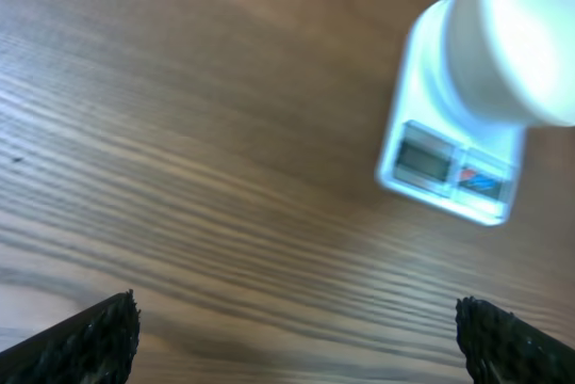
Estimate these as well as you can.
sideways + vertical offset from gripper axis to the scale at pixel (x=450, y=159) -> 13.6 centimeters right, then 4.3 centimeters down
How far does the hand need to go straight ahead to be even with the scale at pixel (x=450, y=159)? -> Around 23.6 centimeters
